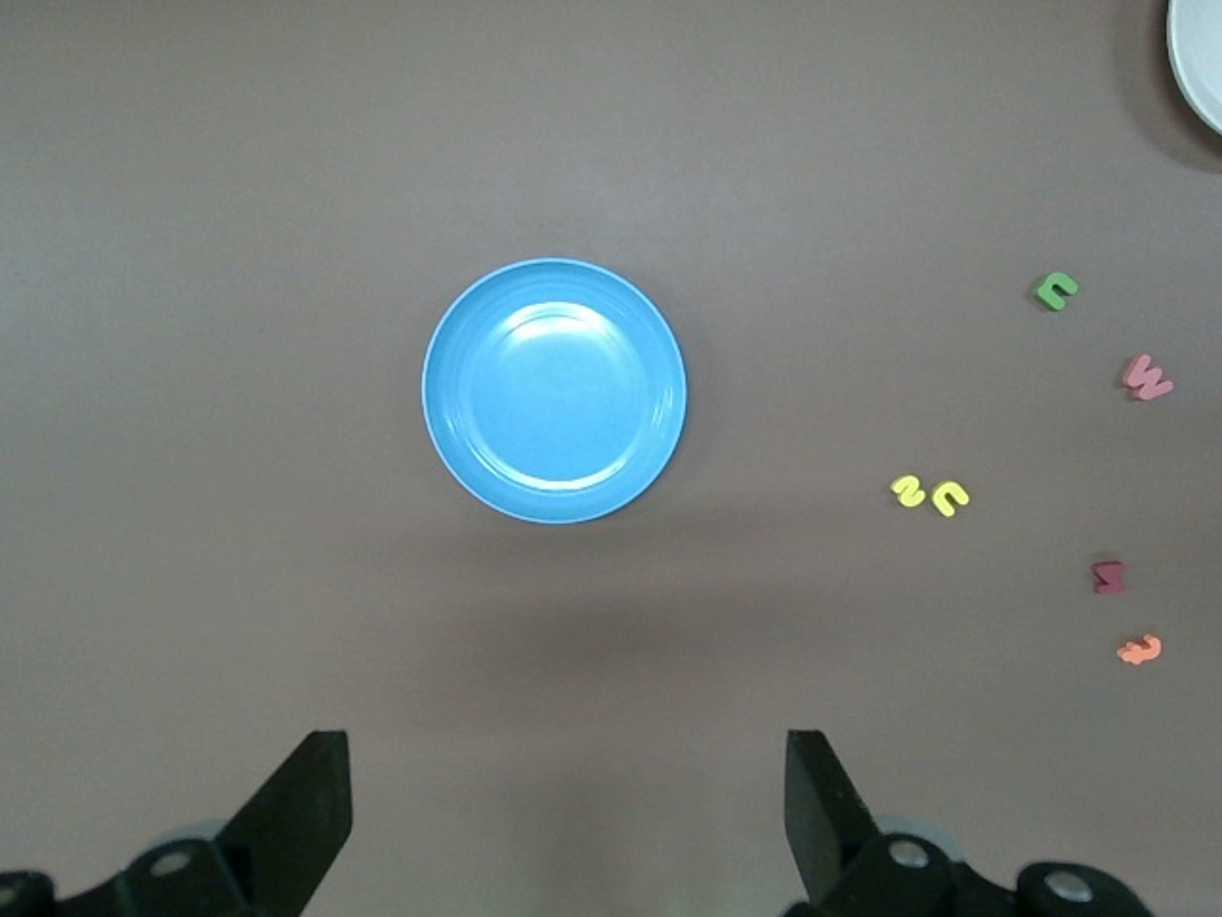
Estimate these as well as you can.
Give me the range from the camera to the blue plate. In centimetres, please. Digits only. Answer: 56.6
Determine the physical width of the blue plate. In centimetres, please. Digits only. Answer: 19.6
